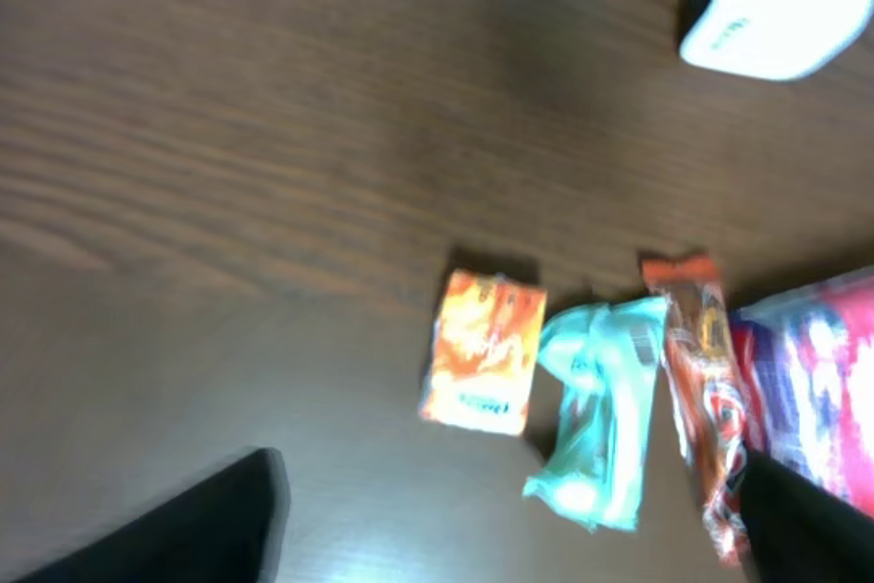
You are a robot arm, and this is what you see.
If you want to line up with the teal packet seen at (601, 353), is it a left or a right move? right
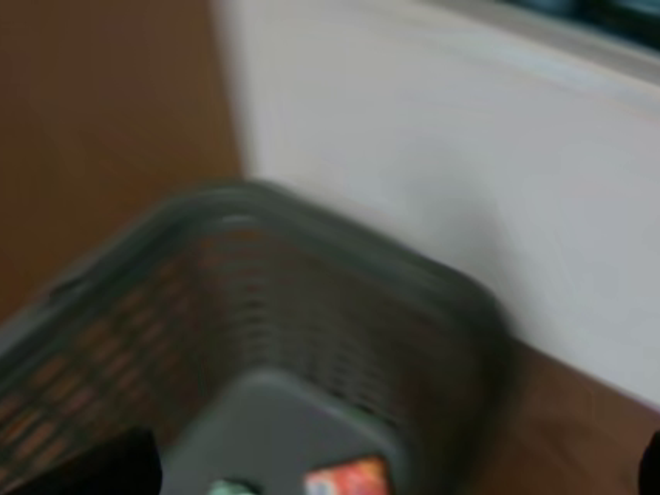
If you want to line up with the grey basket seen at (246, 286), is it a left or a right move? left
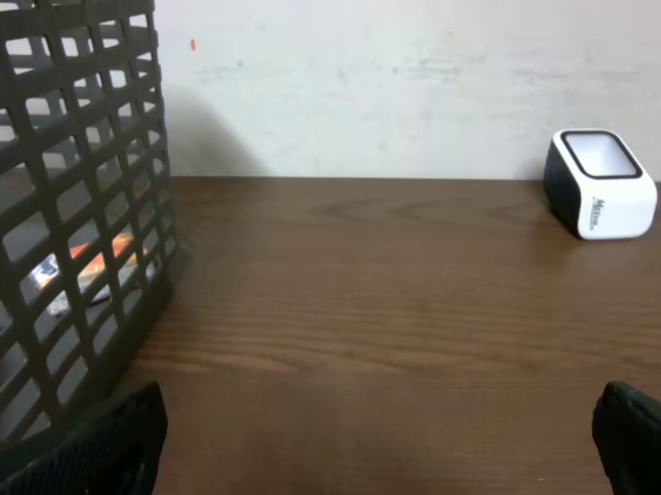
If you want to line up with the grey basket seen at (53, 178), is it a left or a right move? left
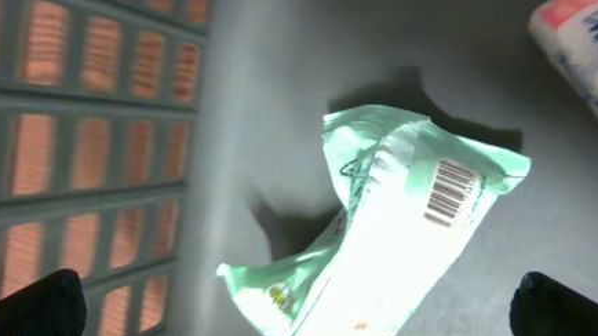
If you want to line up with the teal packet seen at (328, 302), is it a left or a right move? right
